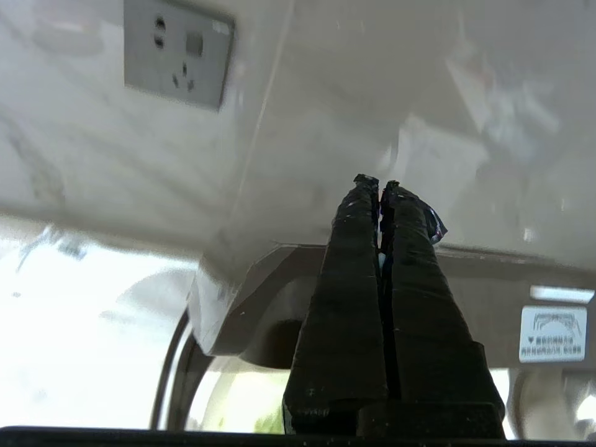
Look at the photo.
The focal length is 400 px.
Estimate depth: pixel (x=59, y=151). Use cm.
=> 44.8 cm.
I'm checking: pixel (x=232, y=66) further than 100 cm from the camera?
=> No.
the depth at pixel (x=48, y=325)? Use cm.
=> 45.9 cm.
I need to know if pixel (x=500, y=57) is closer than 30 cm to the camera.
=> No.
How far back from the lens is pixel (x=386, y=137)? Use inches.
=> 18.0 in.
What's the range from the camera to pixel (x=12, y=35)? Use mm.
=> 365 mm.
